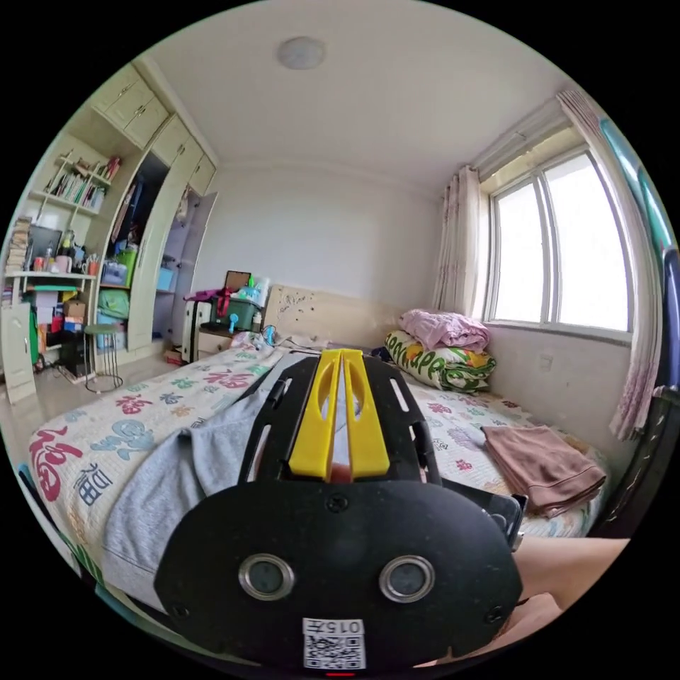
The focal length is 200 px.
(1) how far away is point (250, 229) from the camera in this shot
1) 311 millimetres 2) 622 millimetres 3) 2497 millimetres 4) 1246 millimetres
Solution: 3
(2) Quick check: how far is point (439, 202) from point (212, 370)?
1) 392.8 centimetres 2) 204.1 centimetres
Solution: 1
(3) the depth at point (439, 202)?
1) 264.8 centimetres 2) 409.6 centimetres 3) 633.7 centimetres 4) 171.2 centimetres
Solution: 1
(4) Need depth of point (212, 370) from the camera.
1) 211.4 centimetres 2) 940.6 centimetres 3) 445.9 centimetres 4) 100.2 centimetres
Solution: 4
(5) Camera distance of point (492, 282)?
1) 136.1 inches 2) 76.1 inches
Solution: 2
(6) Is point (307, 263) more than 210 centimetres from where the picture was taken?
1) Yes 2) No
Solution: 1
